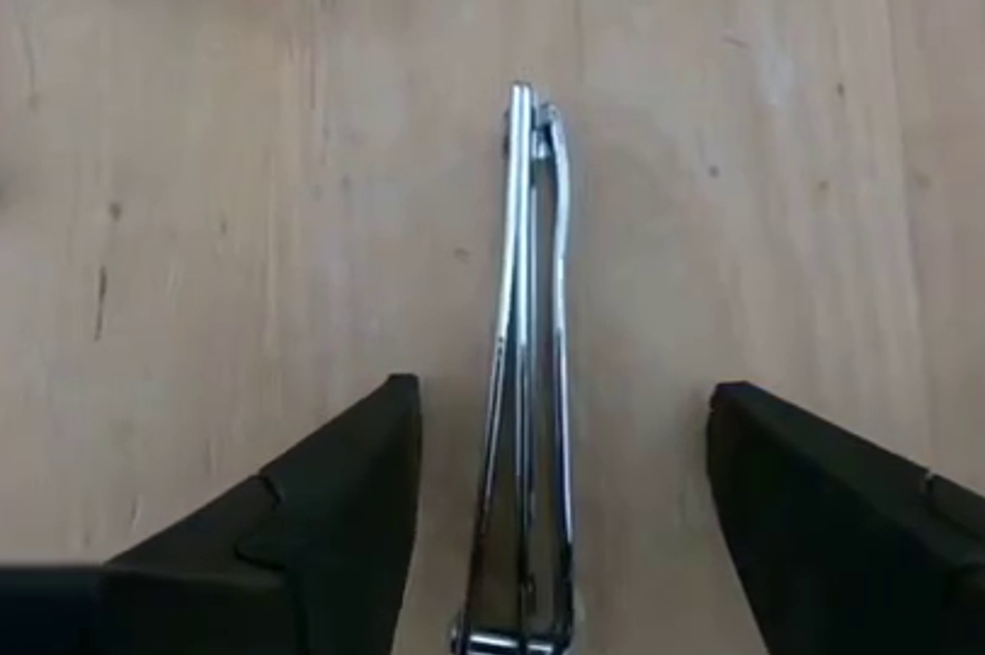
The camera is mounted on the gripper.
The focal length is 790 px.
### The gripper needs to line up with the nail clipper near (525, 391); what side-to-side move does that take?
Left by 0.5 cm

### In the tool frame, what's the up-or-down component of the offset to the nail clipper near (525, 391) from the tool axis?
Up by 0.7 cm

